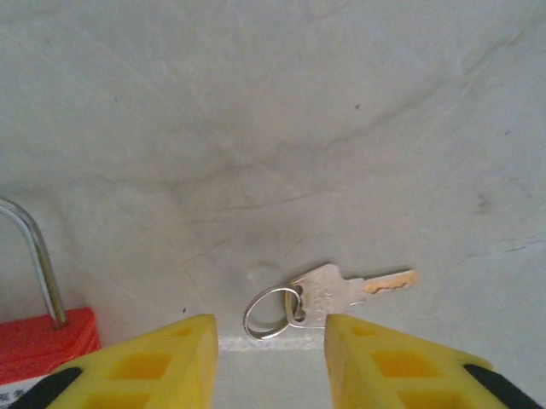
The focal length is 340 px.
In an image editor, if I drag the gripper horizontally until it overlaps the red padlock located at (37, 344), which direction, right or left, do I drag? left
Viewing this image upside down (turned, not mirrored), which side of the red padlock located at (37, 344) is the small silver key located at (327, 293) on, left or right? left
